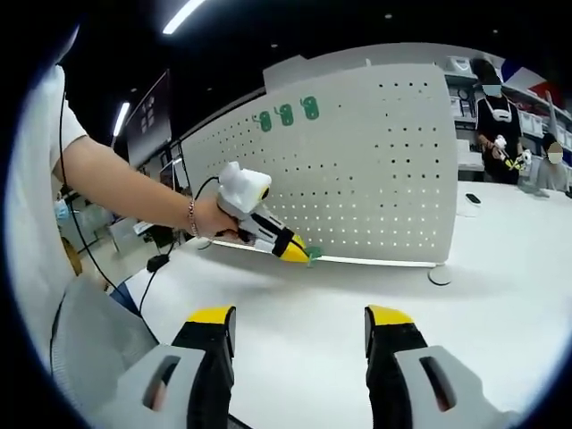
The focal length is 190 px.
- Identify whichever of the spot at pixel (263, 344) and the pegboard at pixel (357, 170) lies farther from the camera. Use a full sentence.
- Of the spot at pixel (263, 344) and the pegboard at pixel (357, 170), the one sitting further away is the pegboard at pixel (357, 170).
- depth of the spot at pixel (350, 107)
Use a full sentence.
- The camera is separated from the spot at pixel (350, 107) by 26.8 cm.
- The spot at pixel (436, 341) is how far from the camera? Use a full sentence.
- The range from the camera to the spot at pixel (436, 341) is 16.0 cm.
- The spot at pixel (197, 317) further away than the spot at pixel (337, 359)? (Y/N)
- N
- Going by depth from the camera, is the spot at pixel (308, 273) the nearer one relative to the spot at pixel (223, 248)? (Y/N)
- Y
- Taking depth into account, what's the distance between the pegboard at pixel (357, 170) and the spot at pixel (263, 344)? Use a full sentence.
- As the crow flies, the pegboard at pixel (357, 170) to the spot at pixel (263, 344) is 32.1 cm.
